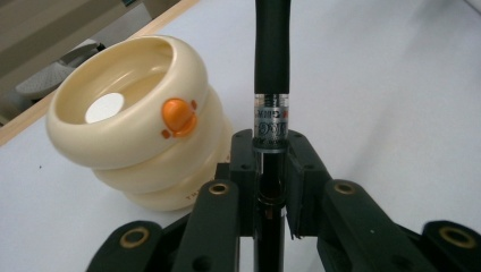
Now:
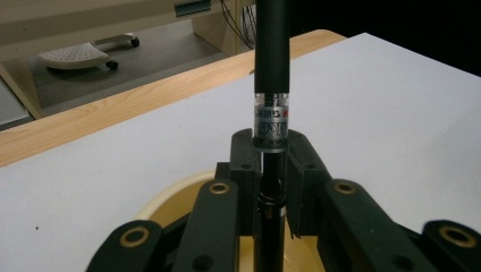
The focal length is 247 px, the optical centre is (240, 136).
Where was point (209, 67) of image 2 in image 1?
[148, 26]
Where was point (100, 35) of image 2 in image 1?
[63, 51]
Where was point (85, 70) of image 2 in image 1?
hidden
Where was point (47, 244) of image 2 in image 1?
[51, 174]
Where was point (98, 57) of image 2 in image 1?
hidden
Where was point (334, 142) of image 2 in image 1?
[252, 37]
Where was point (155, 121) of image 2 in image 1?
hidden
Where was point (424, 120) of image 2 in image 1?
out of view
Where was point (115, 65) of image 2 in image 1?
hidden
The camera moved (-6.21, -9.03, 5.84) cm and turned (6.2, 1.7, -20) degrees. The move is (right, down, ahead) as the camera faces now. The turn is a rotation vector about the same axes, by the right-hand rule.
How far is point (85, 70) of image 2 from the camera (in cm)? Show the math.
Match in image 1: hidden, so can't triangulate
Depth by eye ≈ 156.3 cm
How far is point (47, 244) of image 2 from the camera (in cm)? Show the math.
Match in image 1: (51, 174)
Lens distortion: small
With the camera's turn undone = (51, 174) rotated by (-6.2, -1.7, 20) degrees = (31, 131)
Parallax in y = 131 − 244 = -113 px
Pixels from centre = 131 − 136 = -5 px
Depth = (focal length × move down − pixels from centre × move ahead) / parallax = (247 × (-9.03) − (-5) × 5.84) / (-113) = (-2230.41 − (-29.2)) / (-113) = -2201.21 / (-113) = 19.5 cm
